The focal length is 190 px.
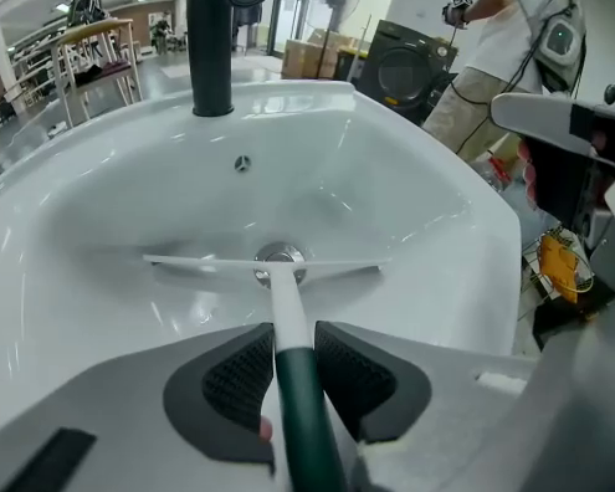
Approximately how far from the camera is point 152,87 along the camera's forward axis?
116.4 centimetres

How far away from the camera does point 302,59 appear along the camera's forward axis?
155.7cm

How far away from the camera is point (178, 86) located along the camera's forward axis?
122.2 centimetres

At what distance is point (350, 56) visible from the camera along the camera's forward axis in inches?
55.87

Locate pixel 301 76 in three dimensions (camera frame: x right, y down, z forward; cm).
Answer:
(-4.7, -200.6, 172.6)

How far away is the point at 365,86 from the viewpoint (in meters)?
1.14

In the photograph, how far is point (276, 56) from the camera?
8.203 feet

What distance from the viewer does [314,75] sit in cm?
173.8

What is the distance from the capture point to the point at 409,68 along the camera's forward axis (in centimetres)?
94.5

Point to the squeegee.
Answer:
(290, 312)

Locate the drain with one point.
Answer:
(281,257)
